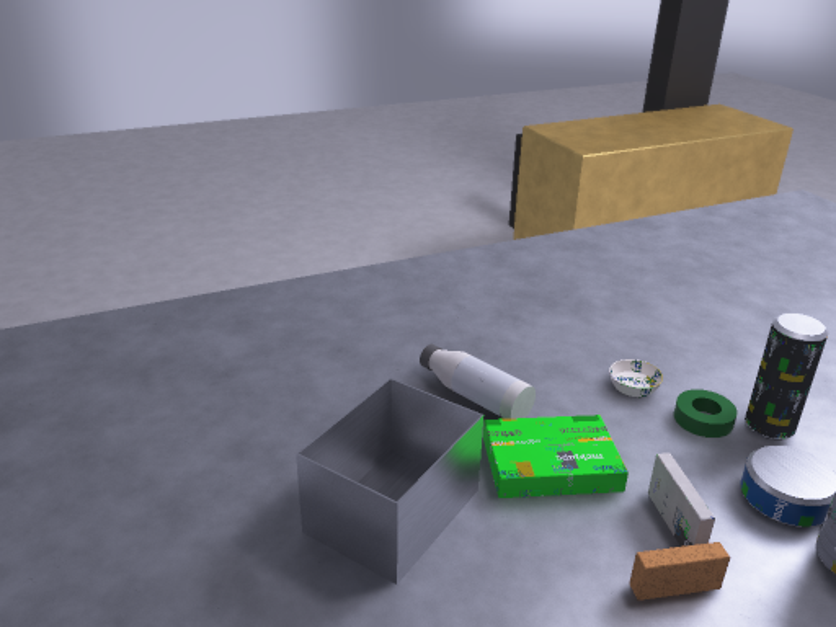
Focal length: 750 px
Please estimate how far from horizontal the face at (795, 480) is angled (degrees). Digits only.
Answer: 0
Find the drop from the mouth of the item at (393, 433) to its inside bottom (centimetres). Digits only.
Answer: 9.1
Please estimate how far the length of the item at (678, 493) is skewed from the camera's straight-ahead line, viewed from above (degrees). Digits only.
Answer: 10
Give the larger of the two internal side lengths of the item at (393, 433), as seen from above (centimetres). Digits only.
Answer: 13.7
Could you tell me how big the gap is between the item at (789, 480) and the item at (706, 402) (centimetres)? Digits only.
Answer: 5.7
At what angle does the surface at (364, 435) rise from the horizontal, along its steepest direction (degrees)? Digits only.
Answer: 90
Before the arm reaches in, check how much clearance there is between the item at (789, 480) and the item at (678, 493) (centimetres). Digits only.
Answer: 7.7
